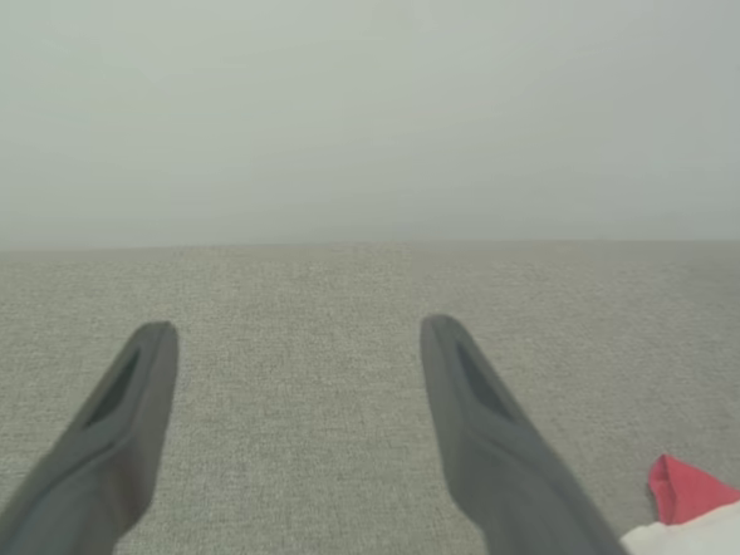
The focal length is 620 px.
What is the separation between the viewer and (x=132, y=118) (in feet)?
1.733

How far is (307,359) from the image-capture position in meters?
0.312

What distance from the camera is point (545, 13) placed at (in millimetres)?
547

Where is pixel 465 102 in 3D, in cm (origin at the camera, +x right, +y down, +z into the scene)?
(8.6, -16.1, 57.5)

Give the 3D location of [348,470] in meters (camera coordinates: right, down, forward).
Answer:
(-0.009, 0.080, 0.252)

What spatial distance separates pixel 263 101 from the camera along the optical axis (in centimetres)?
54.0

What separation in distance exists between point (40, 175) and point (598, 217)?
55.6cm

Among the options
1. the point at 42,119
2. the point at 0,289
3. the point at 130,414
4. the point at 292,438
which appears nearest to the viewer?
the point at 130,414

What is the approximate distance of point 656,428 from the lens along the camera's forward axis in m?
0.291

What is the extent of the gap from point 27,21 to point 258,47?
0.609 feet

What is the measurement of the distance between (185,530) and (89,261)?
23.0 cm

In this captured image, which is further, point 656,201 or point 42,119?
point 656,201

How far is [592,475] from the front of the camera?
0.263 m

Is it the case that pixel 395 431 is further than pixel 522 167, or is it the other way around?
pixel 522 167

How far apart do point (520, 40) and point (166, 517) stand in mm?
493

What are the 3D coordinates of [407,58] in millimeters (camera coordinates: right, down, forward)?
(32, -192, 545)

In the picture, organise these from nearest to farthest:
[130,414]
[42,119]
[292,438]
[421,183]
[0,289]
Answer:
[130,414] → [292,438] → [0,289] → [42,119] → [421,183]

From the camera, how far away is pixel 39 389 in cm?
27.7

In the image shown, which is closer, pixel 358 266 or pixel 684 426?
pixel 684 426

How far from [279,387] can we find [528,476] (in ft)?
0.749

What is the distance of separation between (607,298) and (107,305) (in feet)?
0.987

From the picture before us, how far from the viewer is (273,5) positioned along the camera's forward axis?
50.2 centimetres

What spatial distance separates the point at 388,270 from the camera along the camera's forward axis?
0.405 m
